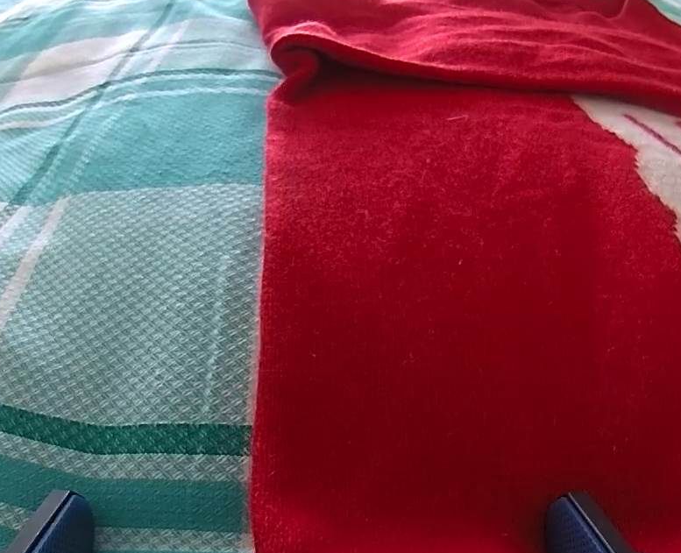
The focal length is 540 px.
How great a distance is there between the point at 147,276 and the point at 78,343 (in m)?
0.02

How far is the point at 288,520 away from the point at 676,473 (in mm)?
78

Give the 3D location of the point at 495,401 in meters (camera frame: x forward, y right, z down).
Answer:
(0.099, 0.030, 0.023)

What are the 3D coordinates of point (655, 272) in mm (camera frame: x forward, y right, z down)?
(116, 76, -3)

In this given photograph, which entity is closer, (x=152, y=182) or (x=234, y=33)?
(x=152, y=182)

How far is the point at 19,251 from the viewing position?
13.1 cm

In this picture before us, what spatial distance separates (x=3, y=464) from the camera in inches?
3.47

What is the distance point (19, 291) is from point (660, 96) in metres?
0.25

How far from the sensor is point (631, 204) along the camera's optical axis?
0.436ft

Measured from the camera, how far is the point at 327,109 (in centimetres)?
17.5

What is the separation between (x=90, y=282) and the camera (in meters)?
0.12

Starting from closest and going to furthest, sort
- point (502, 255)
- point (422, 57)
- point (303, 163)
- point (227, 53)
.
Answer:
point (502, 255), point (303, 163), point (422, 57), point (227, 53)

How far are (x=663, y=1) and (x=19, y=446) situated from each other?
2.097ft

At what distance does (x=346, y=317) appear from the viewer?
10.9 cm

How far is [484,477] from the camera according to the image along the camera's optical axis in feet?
0.30

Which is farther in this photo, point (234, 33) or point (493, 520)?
point (234, 33)

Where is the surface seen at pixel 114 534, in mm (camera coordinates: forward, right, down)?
(85, -41, 46)

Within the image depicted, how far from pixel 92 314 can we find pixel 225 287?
3.1 cm

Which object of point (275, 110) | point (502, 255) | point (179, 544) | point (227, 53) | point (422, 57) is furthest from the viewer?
point (227, 53)

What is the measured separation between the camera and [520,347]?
0.11 meters

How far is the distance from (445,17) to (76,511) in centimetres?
26.3

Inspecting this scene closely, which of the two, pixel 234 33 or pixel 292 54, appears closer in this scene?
pixel 292 54

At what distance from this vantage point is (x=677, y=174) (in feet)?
0.49
